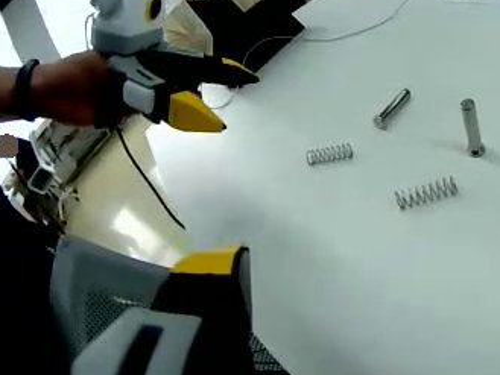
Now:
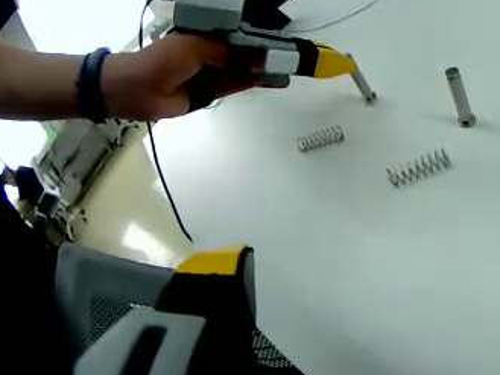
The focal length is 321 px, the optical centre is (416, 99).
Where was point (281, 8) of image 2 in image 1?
[295, 14]
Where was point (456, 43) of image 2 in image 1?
[470, 70]
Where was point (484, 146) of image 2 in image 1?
[491, 177]
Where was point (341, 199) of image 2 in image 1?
[347, 217]
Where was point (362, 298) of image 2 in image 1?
[363, 315]
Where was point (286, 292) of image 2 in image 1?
[286, 302]
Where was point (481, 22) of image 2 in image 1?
[495, 50]
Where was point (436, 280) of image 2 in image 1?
[437, 303]
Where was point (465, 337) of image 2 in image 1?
[461, 359]
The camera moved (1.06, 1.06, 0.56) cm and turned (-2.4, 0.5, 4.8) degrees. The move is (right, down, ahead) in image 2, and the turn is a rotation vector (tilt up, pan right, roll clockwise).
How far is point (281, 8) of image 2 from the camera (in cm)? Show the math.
In image 1: (295, 14)
Lens distortion: too large to triangulate
Depth ≈ 80.3 cm
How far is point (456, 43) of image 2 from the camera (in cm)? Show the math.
In image 1: (470, 70)
Lens distortion: small
Without the rotation = (470, 70) rotated by (2.4, -0.5, -4.8) degrees = (464, 52)
Disparity in y = 52 − 43 = 9 px, too small to triangulate
Depth ≈ 39.0 cm
